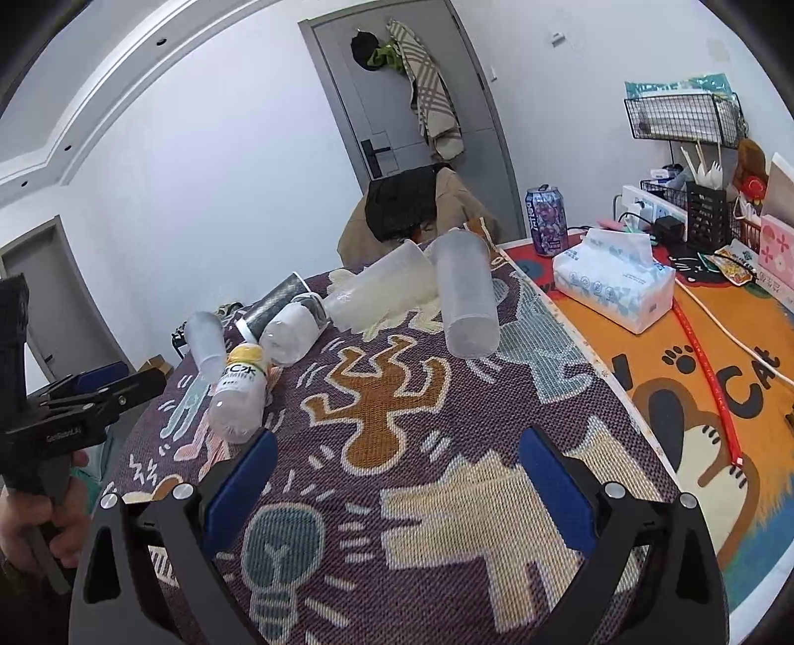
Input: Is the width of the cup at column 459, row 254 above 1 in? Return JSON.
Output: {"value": true}
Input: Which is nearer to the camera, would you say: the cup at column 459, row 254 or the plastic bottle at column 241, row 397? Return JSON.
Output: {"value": "plastic bottle"}
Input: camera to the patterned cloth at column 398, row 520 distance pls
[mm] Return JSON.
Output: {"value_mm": 186}
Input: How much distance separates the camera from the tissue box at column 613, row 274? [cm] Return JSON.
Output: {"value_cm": 25.9}
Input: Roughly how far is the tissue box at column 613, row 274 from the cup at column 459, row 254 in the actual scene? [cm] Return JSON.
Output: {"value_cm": 18.9}
